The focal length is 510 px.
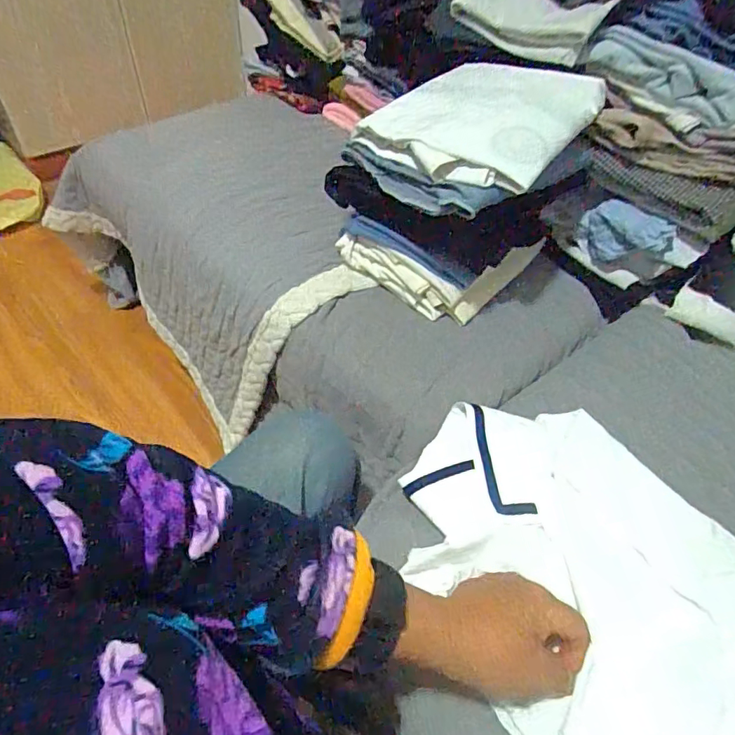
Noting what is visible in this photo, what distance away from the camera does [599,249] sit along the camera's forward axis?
66.8cm

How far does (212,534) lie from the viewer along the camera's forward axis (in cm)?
25.2

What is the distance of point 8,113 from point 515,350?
1753mm

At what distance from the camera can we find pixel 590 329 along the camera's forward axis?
2.189ft

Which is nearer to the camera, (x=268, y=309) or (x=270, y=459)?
(x=270, y=459)

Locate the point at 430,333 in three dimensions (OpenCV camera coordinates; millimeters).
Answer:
(76, -41, 610)

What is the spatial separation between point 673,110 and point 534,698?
60.8cm

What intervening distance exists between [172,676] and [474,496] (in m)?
0.300

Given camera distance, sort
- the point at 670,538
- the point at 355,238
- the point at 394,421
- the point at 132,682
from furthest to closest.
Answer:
1. the point at 355,238
2. the point at 394,421
3. the point at 670,538
4. the point at 132,682

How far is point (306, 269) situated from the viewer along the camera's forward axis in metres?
0.675

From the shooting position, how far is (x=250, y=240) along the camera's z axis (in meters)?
0.730

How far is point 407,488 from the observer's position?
1.485ft

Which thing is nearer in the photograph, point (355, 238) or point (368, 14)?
point (355, 238)

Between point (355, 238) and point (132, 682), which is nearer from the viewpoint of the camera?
point (132, 682)

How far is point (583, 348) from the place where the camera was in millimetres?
638

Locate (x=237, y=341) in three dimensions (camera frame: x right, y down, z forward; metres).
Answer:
(-0.186, -0.037, 0.726)

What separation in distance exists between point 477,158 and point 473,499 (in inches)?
13.27

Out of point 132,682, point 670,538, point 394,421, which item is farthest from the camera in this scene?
point 394,421

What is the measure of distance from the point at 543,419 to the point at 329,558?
1.000 ft

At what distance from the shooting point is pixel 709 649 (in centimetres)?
36.5

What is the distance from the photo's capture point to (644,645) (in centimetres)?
36.8

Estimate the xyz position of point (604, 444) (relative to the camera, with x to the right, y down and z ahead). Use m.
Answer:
(0.220, 0.072, 0.473)

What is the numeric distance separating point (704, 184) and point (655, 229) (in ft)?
0.222
